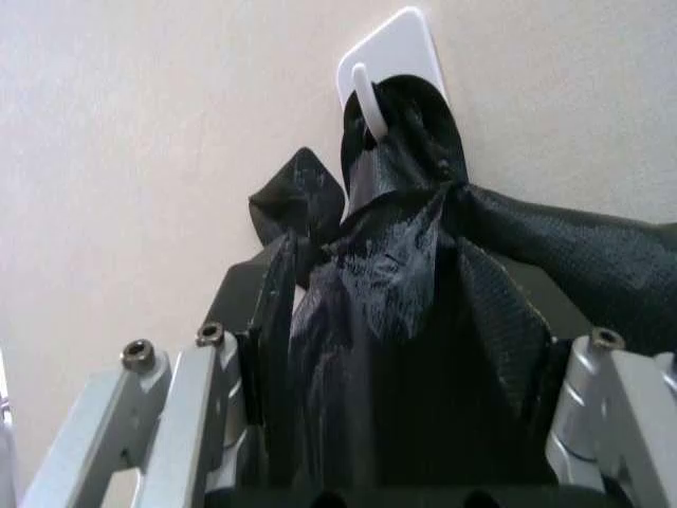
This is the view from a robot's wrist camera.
Operator: What's the camera depth reading for the point at (209,135)?
Robot: About 9.3 inches
Operator: Locate a white hook with one point.
Robot: (386,64)
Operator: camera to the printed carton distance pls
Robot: No printed carton in this image
